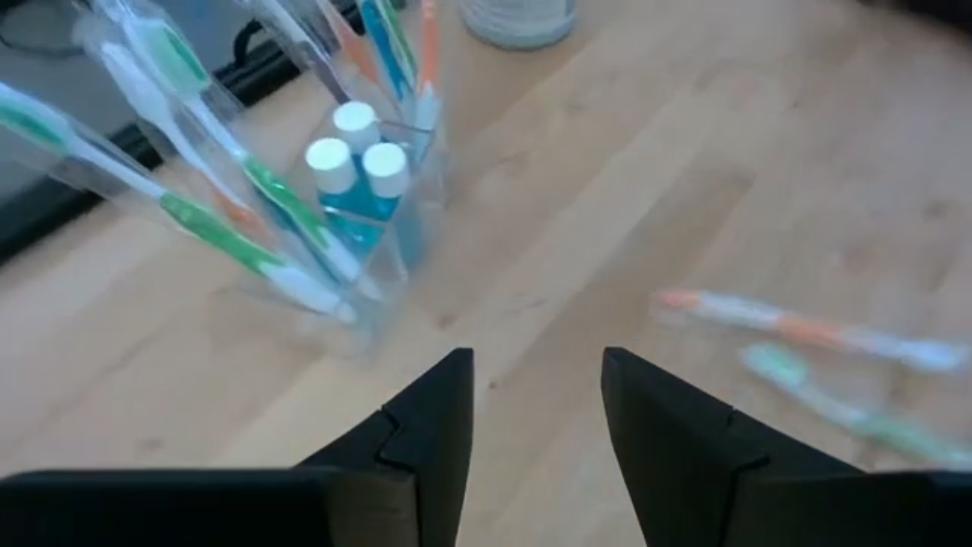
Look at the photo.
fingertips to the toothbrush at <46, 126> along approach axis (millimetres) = 79
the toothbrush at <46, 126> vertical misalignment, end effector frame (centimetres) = up: 4.7
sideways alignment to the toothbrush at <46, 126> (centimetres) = left: 16.4
